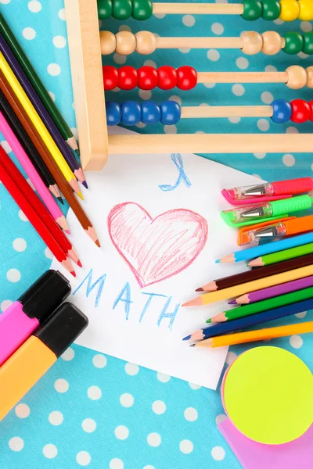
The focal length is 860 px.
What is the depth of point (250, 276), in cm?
57.9
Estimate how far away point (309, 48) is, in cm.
58.1
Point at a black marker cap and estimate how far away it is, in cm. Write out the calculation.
Position in the image: (62, 328)
Opposite edges: (45, 345), (79, 310)
Apparent size = sqrt((79 - 45)^2 + (345 - 310)^2) = 49 px
Actual size: about 3.0 cm
Distance = focal length * actual size / apparent size = 860 * 3.0 / 49 = 52.7 cm
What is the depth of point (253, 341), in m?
0.590
